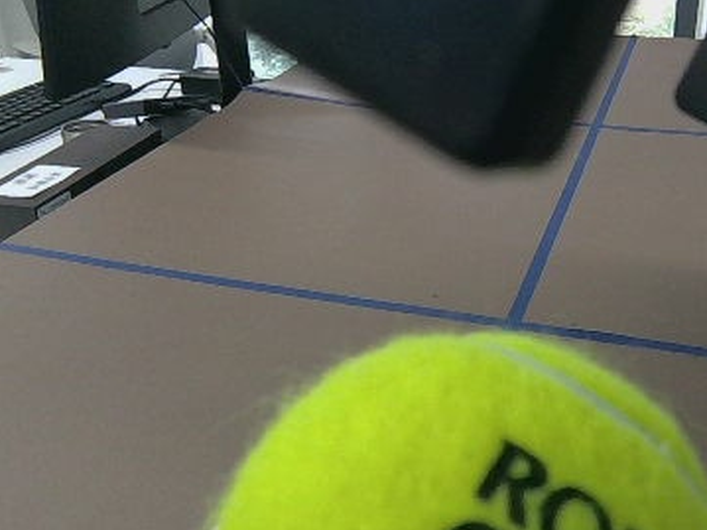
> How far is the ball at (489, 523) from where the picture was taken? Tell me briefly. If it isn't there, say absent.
Estimated at 111 millimetres.
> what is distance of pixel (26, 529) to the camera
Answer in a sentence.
Its depth is about 450 millimetres.
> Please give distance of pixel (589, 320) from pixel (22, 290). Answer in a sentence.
I get 387 millimetres.
